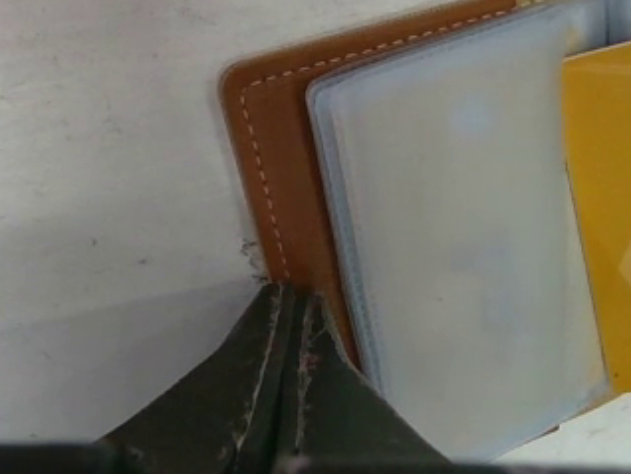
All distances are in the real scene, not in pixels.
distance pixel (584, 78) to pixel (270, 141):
62 millimeters
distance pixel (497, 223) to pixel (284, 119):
50 millimeters
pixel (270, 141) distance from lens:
140 millimeters
